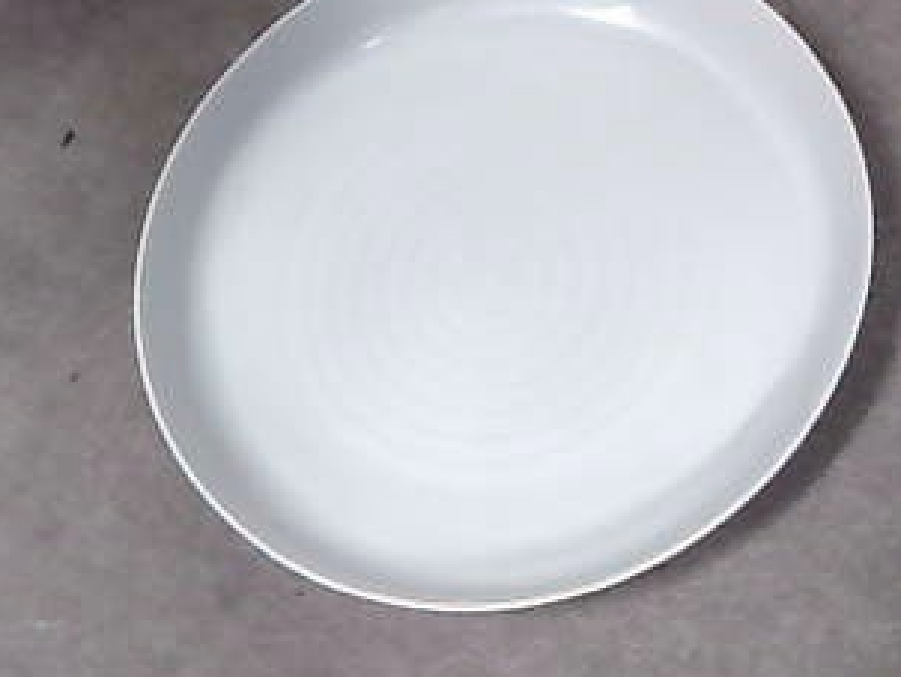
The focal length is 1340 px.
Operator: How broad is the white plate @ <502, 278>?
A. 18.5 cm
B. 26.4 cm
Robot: A.
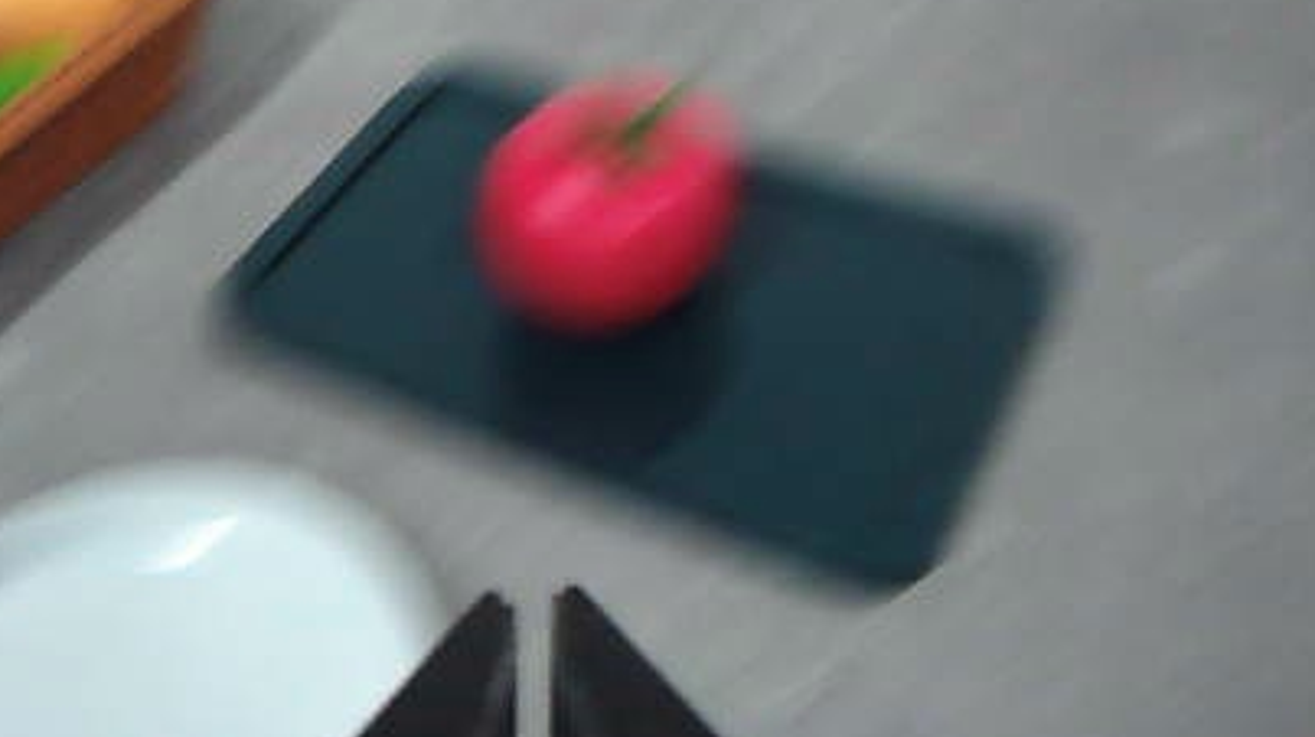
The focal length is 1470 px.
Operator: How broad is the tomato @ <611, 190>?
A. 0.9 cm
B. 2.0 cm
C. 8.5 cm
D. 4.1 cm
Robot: C.
